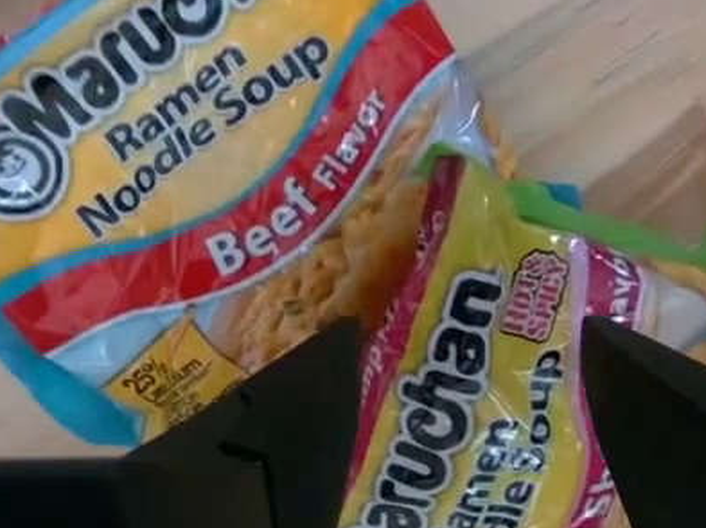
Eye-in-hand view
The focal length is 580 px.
If a banner gradually covered the image from the top down, which of the green-edged pink-and-yellow hot-and-spicy packet at 503,361 or the glossy yellow-blue beef-flavour packet at 180,148 would be hidden first?
The glossy yellow-blue beef-flavour packet
Which side of the green-edged pink-and-yellow hot-and-spicy packet at 503,361, left or right as the camera sees it, would you poke so that it slides farther from the glossy yellow-blue beef-flavour packet at 180,148?
Left
Turn the picture upside down. Is the green-edged pink-and-yellow hot-and-spicy packet at 503,361 now to the right or left of the glossy yellow-blue beef-flavour packet at 180,148?
Left
Reading the picture downward from its upper edge, which comes last, the green-edged pink-and-yellow hot-and-spicy packet at 503,361 or the glossy yellow-blue beef-flavour packet at 180,148?
The green-edged pink-and-yellow hot-and-spicy packet
